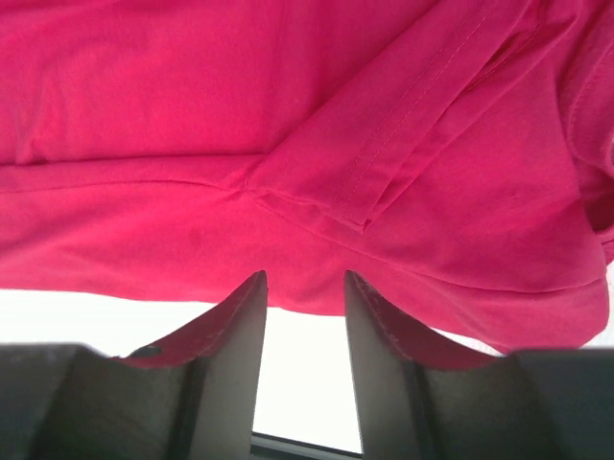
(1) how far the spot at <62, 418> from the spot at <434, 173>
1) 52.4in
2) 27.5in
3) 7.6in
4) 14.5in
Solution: 3) 7.6in
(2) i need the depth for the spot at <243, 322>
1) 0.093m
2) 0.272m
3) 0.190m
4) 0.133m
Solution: 1) 0.093m
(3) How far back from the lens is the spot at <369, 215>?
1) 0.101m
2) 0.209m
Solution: 2) 0.209m
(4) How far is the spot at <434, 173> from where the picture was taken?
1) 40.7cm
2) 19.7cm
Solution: 2) 19.7cm
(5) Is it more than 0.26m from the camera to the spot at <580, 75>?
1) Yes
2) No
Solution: 2) No
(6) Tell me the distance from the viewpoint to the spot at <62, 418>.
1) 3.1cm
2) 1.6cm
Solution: 1) 3.1cm
